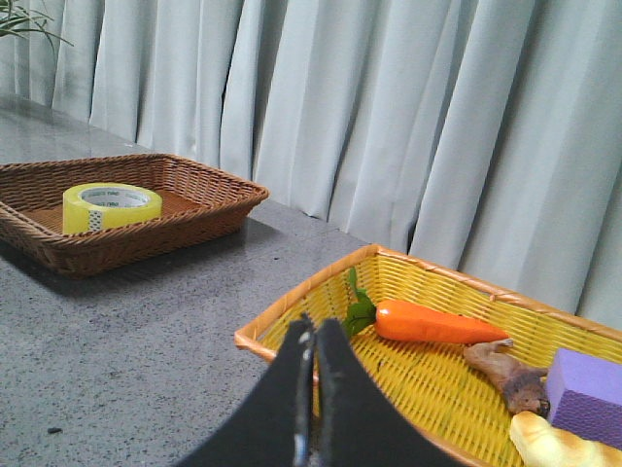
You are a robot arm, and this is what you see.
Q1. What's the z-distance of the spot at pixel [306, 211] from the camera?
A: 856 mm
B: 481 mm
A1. A

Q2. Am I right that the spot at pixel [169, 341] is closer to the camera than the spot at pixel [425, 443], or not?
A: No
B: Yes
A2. A

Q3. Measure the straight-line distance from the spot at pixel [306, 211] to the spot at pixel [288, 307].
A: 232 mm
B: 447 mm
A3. B

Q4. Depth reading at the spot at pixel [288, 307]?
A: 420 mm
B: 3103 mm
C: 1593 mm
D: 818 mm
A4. A

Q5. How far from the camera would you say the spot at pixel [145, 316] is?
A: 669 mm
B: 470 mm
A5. B

